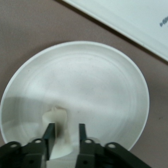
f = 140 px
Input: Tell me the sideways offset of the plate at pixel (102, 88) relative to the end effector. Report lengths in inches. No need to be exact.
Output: 2 inches right
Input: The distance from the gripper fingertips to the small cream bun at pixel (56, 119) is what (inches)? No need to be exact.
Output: about 1 inch
